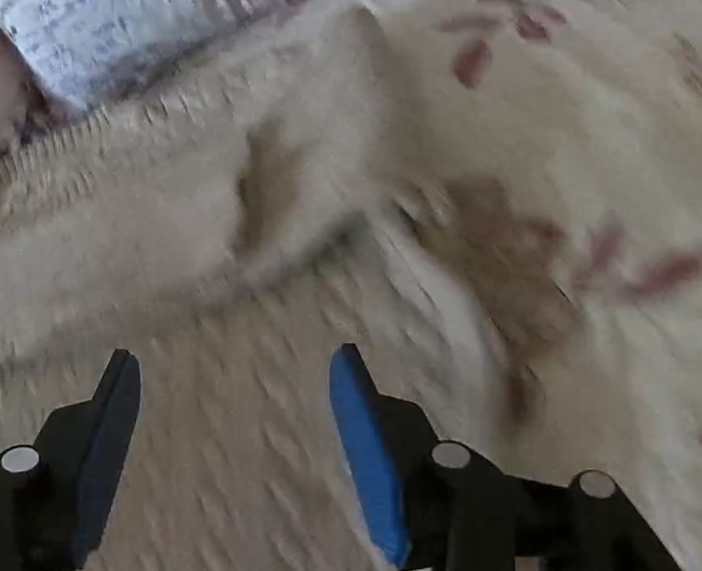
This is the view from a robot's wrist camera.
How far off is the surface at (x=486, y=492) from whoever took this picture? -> 0.075 m
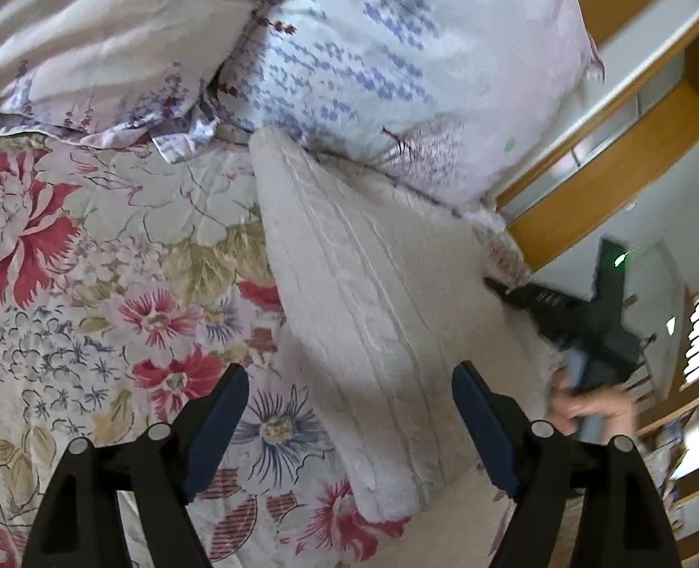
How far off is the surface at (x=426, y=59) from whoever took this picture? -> 0.215 m
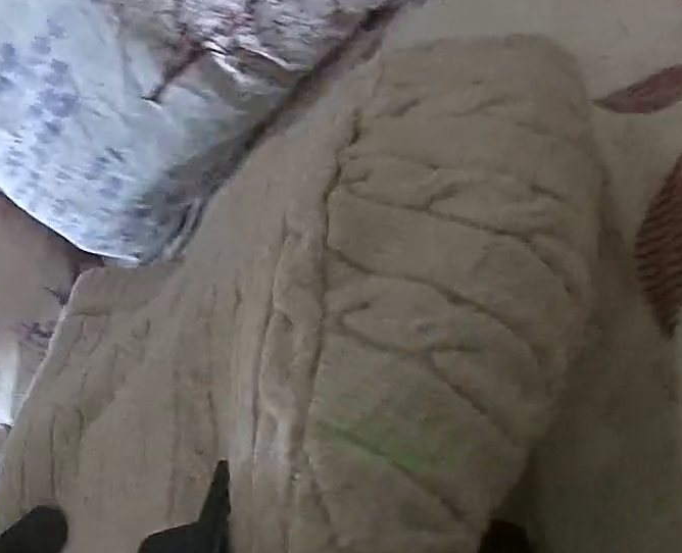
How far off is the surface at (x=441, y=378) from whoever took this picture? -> 0.096 m
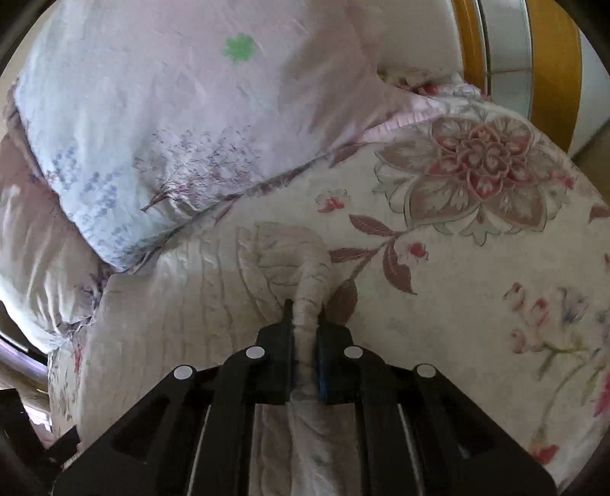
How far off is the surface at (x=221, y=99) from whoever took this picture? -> 0.138 m
